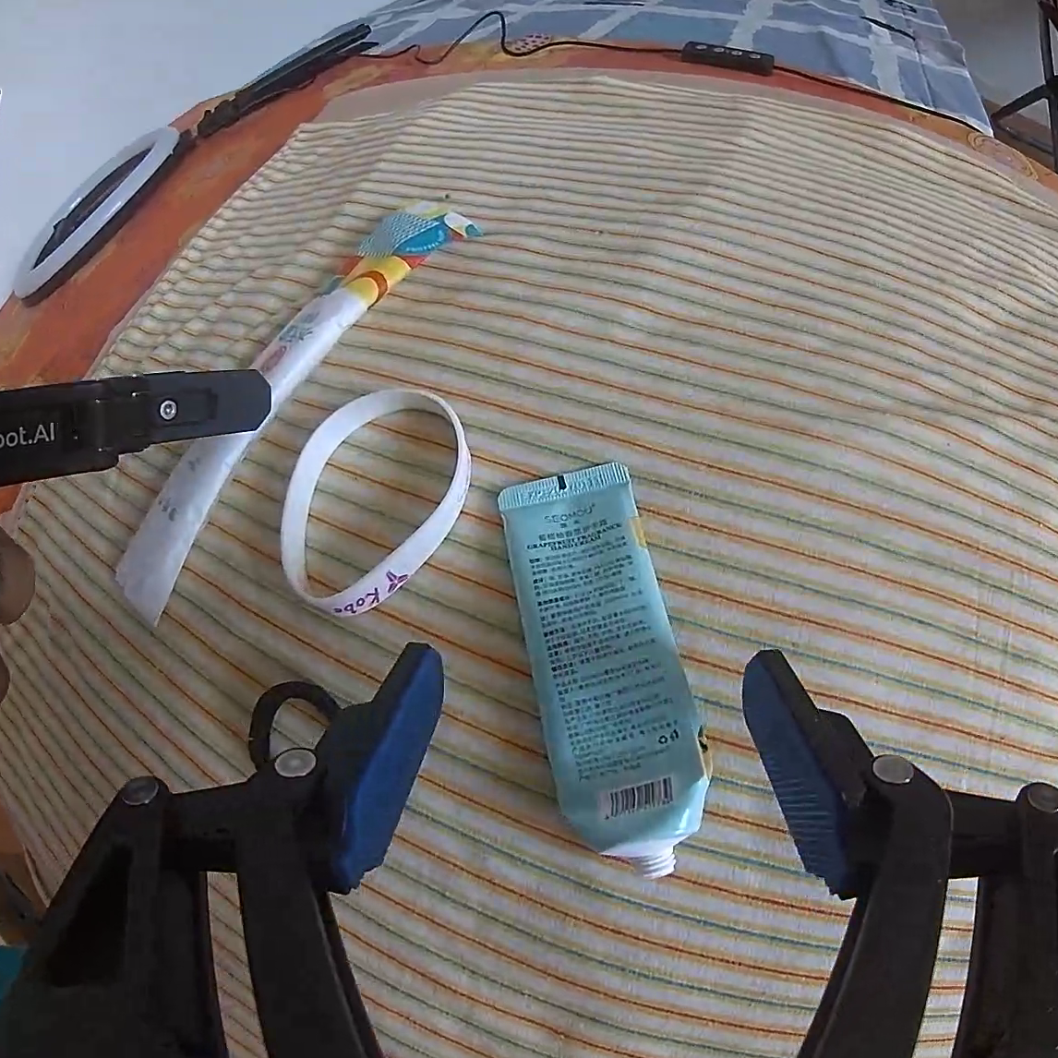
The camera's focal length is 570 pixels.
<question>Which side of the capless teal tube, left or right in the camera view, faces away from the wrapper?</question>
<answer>right</answer>
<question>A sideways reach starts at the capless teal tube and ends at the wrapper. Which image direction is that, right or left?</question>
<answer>left</answer>
